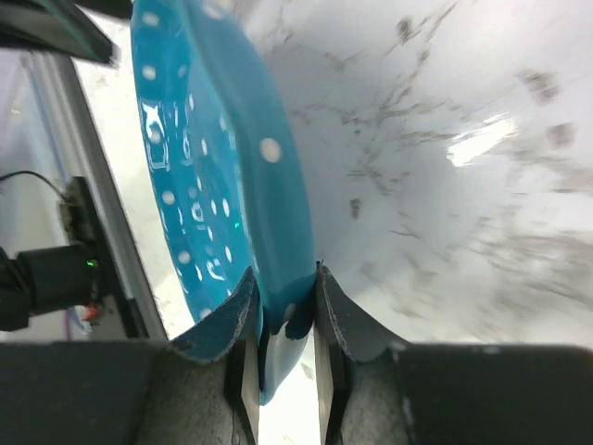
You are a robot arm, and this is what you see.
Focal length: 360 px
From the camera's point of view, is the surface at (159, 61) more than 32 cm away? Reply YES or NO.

NO

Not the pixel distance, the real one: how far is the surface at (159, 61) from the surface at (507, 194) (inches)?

Around 7.0 in.

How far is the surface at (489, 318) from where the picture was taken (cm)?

15.2 cm.

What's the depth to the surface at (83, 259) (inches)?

Close to 13.8 in.

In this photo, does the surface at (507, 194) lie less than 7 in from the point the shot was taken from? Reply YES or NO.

YES

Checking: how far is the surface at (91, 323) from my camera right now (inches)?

About 14.8 in.

